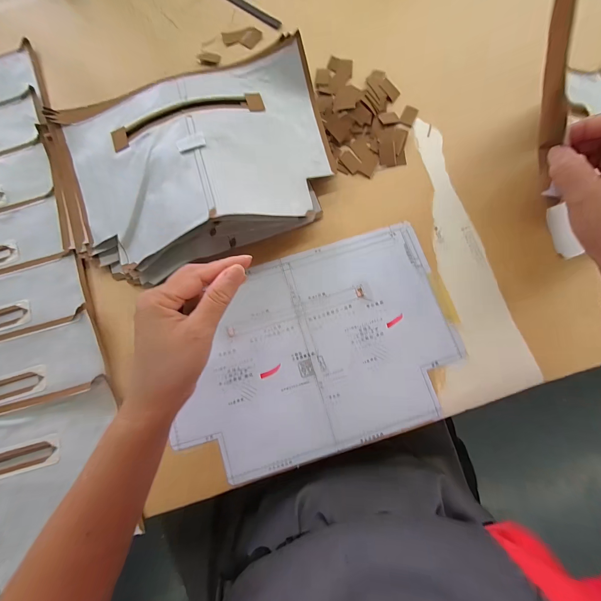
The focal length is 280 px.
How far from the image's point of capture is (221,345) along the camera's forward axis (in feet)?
1.17

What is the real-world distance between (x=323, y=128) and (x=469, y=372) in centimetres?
37.1

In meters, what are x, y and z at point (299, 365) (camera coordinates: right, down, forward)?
(-0.001, 0.081, 0.350)

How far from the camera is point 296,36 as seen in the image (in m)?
0.36

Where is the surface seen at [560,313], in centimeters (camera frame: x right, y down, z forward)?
(32.1, 1.6, 34.7)

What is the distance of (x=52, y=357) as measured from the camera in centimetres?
34.7

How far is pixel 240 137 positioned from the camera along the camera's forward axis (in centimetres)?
34.9

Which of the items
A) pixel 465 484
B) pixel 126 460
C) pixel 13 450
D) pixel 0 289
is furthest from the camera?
pixel 465 484

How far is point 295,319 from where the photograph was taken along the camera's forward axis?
0.36 metres

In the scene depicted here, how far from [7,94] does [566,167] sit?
70.8 centimetres

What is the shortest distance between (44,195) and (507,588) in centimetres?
63.3

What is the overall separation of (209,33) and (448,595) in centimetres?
70.8

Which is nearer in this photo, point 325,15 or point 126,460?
point 126,460

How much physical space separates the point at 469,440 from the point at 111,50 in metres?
0.85

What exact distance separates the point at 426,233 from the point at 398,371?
0.19 metres

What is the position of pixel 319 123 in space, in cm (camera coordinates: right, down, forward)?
(2.6, -24.2, 38.4)

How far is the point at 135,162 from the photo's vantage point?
349 millimetres

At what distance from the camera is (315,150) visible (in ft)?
1.24

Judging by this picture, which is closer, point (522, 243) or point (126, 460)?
point (126, 460)

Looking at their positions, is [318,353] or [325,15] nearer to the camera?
[318,353]

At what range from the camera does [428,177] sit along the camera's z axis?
39.2 centimetres

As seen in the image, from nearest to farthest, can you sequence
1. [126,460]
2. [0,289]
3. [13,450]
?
[126,460] → [13,450] → [0,289]

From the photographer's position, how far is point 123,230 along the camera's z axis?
1.146 feet
